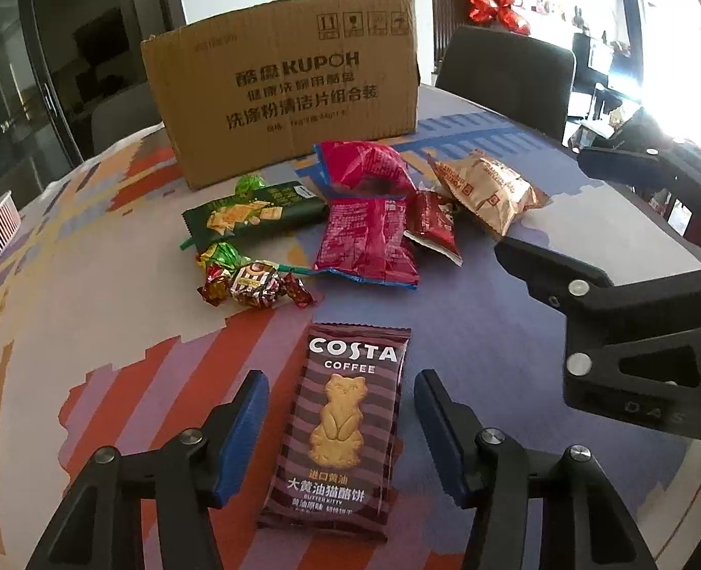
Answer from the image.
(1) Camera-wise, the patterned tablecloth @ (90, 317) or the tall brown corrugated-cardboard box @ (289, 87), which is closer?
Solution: I'd say the patterned tablecloth.
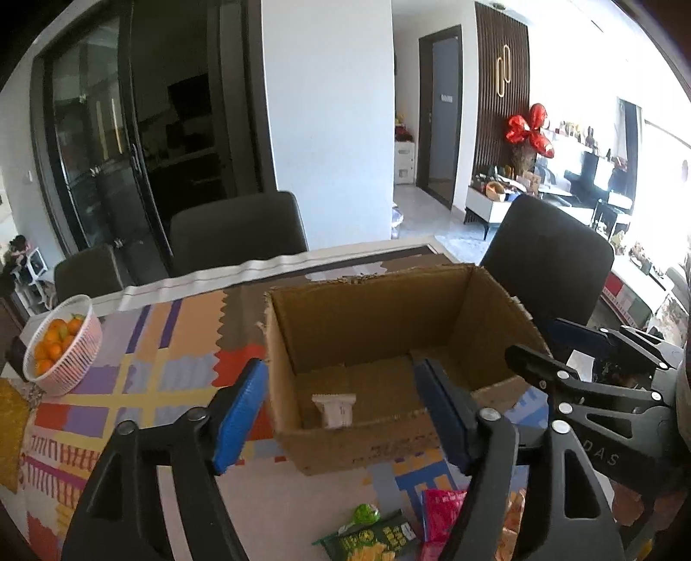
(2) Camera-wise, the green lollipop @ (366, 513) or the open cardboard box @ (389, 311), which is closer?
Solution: I'd say the green lollipop.
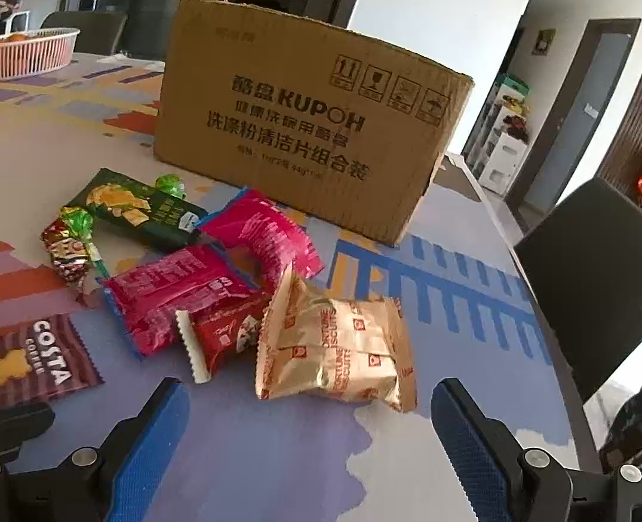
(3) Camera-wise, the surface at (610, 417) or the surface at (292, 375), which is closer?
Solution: I'd say the surface at (292, 375).
